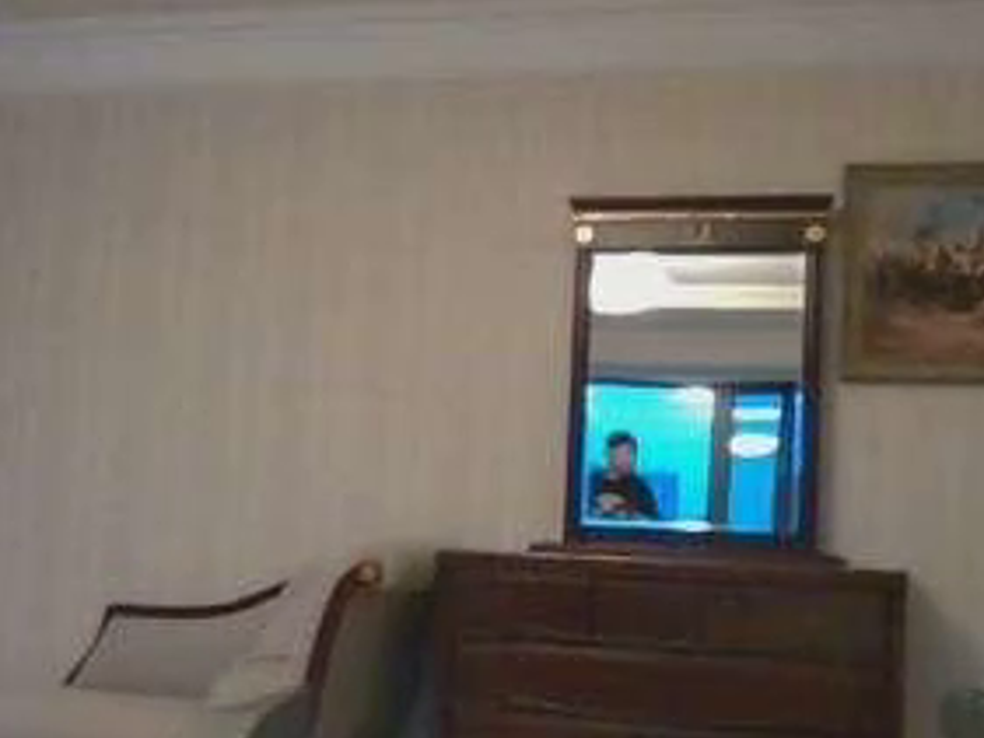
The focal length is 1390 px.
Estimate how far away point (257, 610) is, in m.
3.975
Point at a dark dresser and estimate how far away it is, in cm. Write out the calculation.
Pixel: (730, 669)
Edges: (435, 662), (900, 676)
Apparent size = sqrt((900 - 435)^2 + (676 - 662)^2) = 465 px
Real size ≈ 111.8 cm
Depth = focal length * real size / apparent size = 1390 * 111.8 / 465 = 334.2 cm
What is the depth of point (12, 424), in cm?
428.0
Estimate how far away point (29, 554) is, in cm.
422.4
